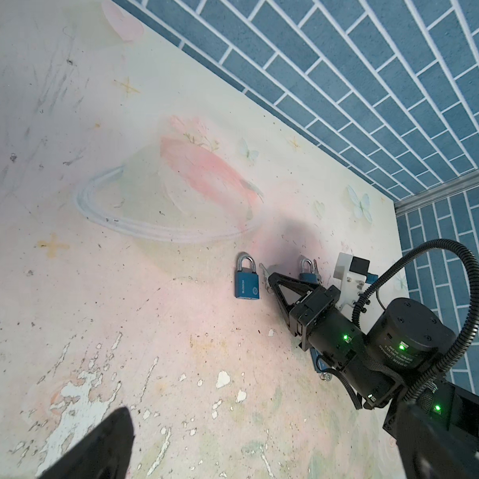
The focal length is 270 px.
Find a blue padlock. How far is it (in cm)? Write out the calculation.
Location: (246, 282)
Edges: (247, 253), (247, 299)
Apparent span = 299 − 253 = 46 px
Actual span ≈ 6.9 cm
Depth = focal length × actual span / apparent span = 270 × 6.9 / 46 = 40.5 cm
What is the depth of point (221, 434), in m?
0.326
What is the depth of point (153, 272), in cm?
31.6
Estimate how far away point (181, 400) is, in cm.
30.4
